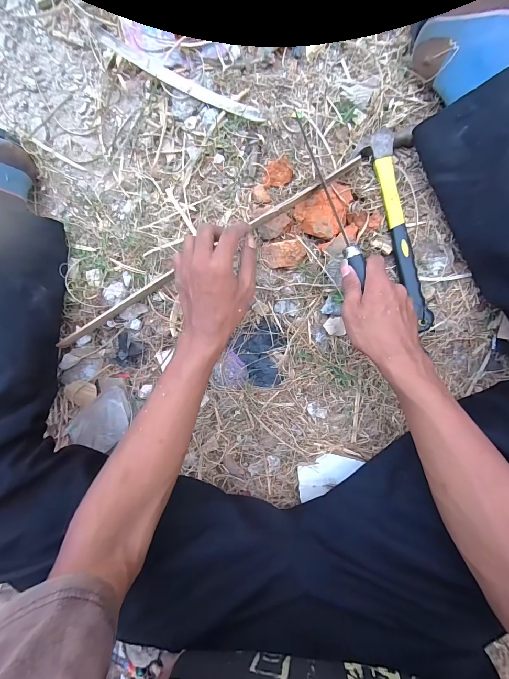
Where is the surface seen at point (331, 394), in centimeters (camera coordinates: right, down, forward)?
(10.8, 7.7, 43.1)

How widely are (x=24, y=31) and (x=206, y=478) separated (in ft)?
2.51

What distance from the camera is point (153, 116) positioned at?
464 millimetres

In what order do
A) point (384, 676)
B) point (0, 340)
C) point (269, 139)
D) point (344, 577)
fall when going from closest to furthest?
point (384, 676)
point (344, 577)
point (0, 340)
point (269, 139)

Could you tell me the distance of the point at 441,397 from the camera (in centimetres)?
28.7

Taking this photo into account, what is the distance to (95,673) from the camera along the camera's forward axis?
0.18 meters

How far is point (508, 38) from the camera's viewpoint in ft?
1.09

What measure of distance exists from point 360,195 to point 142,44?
1.298 ft

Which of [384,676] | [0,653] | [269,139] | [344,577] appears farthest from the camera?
[269,139]

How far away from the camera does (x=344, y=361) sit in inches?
16.62

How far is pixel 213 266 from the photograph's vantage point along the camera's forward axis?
322mm

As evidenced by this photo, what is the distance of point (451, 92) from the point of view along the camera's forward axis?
0.37 meters

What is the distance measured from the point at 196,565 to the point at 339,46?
2.290 feet

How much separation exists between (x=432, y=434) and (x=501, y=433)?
3.32 inches

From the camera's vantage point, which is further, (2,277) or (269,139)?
(269,139)

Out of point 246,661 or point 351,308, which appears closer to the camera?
point 246,661

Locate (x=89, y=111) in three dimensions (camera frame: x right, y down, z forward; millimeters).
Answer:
(-258, -357, 480)

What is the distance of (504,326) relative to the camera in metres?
0.38

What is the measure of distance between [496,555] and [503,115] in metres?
0.42

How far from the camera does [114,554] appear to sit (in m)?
0.26

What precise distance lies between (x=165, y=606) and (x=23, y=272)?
1.433ft

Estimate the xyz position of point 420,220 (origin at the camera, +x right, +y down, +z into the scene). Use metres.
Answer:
(0.221, -0.158, 0.407)
